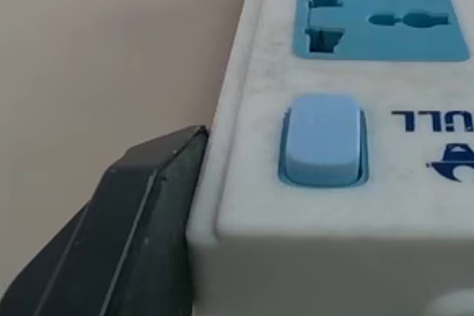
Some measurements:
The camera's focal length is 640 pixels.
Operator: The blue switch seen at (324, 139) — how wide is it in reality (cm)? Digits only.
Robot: 1.2
